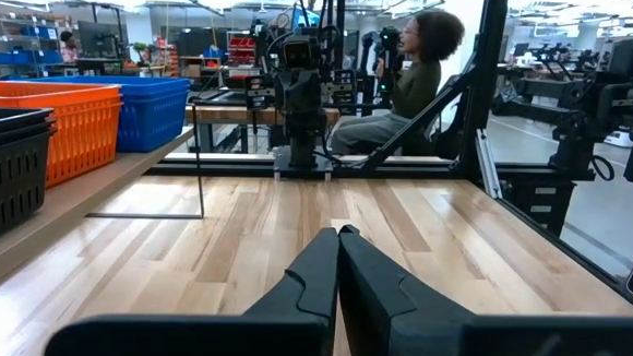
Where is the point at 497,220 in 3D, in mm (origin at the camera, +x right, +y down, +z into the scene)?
(301, 70, 591)

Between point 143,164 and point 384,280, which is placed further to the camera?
point 143,164

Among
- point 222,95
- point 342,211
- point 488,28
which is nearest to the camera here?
point 342,211

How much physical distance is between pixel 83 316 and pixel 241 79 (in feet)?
6.564

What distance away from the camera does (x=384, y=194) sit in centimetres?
68.8

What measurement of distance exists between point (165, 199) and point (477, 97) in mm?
647

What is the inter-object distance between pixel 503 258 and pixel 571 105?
19.41 inches

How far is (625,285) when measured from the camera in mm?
423

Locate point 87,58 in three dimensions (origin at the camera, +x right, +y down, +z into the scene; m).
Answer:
(-3.025, -1.580, 4.600)

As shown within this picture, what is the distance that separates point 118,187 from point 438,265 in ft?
1.244

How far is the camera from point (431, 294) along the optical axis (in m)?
0.064

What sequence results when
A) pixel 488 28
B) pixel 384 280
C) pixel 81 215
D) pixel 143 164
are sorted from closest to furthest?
pixel 384 280 → pixel 81 215 → pixel 143 164 → pixel 488 28

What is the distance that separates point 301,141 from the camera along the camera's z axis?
29.81 inches

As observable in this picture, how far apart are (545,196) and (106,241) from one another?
861 millimetres

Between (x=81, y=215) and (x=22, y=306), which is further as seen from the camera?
(x=22, y=306)

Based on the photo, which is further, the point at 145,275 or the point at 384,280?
the point at 145,275

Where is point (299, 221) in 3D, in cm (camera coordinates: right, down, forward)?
(-2.7, 7.0, 56.8)

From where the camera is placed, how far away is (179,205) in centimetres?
61.3

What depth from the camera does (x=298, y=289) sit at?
0.066 m

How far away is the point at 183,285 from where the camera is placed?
1.321 feet

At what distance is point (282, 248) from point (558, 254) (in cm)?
38.2

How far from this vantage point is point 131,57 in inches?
188.60

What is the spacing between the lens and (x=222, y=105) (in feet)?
5.986
